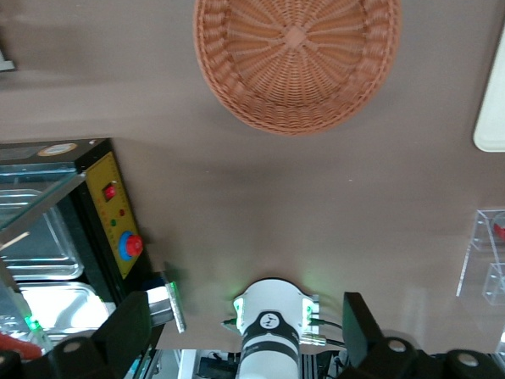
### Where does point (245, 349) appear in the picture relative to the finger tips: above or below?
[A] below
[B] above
[A]

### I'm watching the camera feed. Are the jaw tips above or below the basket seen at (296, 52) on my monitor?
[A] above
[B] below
[B]

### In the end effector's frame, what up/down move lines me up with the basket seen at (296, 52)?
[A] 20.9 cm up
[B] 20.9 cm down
[A]

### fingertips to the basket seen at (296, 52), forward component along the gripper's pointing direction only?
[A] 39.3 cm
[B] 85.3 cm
[A]

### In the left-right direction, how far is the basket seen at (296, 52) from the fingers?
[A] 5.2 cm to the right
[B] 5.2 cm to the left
[A]

